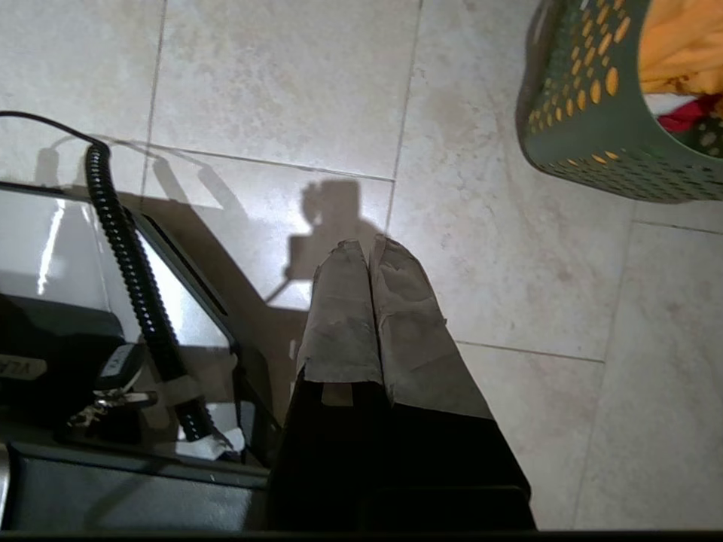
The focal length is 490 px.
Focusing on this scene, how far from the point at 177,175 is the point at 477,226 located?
41.2cm

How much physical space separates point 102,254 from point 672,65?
24.30 inches

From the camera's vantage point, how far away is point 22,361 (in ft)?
1.32

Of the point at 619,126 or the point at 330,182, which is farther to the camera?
the point at 330,182

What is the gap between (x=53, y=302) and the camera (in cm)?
39.9

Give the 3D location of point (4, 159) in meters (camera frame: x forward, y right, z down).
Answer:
(0.621, -0.483, -0.150)

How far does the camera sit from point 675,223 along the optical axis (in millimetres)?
703

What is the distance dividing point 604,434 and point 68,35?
0.92 meters

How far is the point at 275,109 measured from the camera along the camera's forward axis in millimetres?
646

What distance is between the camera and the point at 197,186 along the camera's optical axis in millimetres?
643

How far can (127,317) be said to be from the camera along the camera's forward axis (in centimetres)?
39.9

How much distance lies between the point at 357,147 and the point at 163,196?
0.885 feet

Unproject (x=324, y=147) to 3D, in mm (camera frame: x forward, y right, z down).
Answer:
(654, -51, -166)

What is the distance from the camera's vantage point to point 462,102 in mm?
667

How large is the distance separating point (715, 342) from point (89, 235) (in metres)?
0.81

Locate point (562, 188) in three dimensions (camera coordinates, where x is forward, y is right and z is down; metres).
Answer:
(0.687, 0.272, -0.113)

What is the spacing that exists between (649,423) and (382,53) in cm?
64.0

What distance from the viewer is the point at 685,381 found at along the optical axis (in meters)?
0.72

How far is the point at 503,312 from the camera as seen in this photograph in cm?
69.4

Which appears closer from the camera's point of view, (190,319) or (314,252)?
(190,319)
